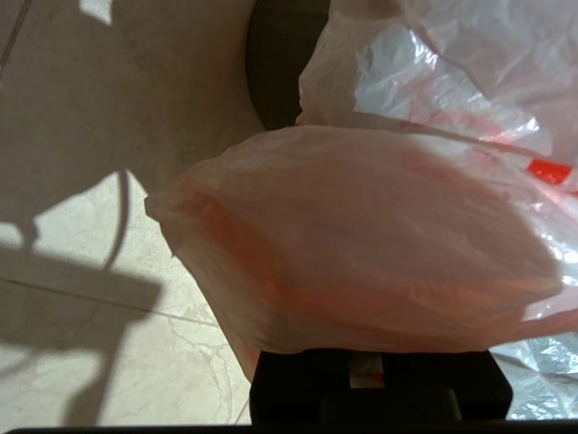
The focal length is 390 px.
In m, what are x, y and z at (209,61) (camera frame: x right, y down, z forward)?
(-0.060, -0.119, 0.306)

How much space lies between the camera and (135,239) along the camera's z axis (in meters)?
0.330

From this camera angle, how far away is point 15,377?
33.2cm

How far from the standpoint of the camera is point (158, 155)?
1.037ft

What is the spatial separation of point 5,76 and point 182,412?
1.089ft

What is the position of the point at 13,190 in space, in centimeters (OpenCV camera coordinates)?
(-19.3, -1.8, 28.8)

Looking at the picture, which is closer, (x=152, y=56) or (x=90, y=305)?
(x=152, y=56)

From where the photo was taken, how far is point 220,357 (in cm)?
40.1

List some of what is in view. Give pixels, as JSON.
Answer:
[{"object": "pink film", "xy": [362, 242]}]

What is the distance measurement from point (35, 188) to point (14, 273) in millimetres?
68

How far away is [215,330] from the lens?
1.273 feet

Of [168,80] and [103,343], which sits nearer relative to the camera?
[168,80]

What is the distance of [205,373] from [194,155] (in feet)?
0.726

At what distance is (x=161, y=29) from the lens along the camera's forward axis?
0.288 m

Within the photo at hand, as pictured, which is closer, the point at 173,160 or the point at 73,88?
the point at 73,88

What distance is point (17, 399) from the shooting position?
0.338m

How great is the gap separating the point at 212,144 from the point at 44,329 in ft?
0.660

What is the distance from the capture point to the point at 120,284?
0.338 meters
